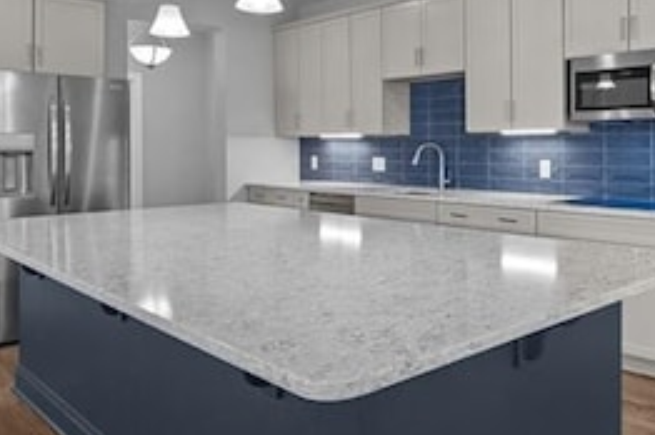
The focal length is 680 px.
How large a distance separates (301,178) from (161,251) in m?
4.46

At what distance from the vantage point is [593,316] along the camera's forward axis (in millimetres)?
2147

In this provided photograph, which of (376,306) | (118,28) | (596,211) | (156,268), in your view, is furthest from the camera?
(118,28)

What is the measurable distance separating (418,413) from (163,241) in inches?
52.0

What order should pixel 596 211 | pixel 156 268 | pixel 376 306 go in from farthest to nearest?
pixel 596 211 > pixel 156 268 > pixel 376 306

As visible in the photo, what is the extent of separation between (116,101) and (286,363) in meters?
4.26

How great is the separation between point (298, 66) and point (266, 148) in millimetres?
893

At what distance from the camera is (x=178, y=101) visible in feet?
22.4

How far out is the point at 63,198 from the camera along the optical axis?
4.89 meters

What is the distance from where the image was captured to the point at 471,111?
180 inches

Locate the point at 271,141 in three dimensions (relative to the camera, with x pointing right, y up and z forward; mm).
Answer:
(-495, 751, 6611)

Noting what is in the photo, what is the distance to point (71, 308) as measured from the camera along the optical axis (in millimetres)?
3152

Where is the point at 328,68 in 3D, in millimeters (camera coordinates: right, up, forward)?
(39, 1284, 5771)

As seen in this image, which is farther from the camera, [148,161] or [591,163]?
[148,161]

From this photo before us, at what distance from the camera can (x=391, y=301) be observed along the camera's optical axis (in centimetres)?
161

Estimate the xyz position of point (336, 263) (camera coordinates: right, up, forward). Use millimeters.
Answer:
(41, -135, 2131)

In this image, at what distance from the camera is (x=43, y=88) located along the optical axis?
477 cm

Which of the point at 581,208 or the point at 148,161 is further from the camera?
the point at 148,161

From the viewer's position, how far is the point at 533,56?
4.10m

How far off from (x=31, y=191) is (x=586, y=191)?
3624 millimetres

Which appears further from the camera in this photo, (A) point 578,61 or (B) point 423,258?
(A) point 578,61

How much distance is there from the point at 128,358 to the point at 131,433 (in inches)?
10.1

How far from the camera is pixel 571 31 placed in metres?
3.86
